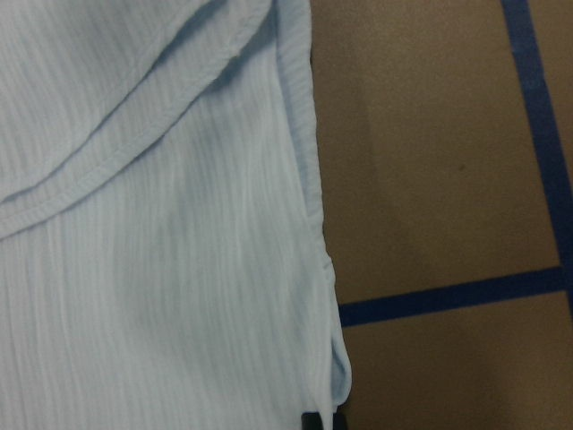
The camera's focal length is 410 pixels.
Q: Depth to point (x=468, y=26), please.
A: 17.0 cm
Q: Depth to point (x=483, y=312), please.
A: 16.8 cm
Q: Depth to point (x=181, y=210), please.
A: 18.5 cm
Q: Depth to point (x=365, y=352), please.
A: 17.5 cm
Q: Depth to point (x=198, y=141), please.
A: 18.3 cm
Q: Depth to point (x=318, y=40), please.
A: 18.1 cm
